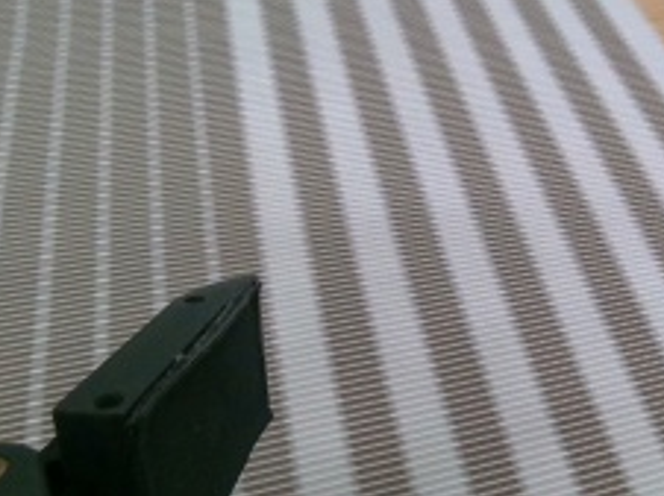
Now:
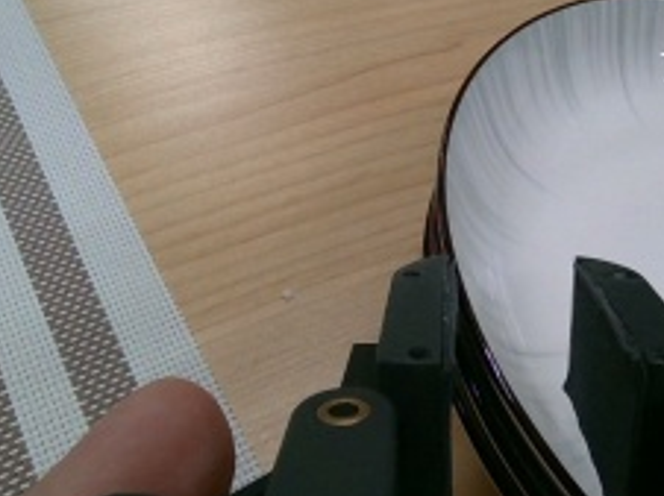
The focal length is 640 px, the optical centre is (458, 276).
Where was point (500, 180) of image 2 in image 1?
out of view
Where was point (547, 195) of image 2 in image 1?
out of view
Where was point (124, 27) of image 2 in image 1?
out of view
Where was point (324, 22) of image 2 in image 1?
out of view
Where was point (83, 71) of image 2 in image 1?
out of view
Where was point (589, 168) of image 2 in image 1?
out of view
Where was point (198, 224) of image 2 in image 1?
out of view
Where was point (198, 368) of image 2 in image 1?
out of view
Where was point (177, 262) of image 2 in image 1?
out of view
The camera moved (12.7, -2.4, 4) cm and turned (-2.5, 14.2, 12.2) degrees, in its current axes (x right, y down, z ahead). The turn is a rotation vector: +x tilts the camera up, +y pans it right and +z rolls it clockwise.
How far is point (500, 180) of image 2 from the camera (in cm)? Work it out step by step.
Match in image 1: out of view, so can't triangulate
Depth by eye ≈ 15.5 cm
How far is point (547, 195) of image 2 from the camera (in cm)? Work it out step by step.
Match in image 1: out of view, so can't triangulate
Depth by eye ≈ 16.7 cm
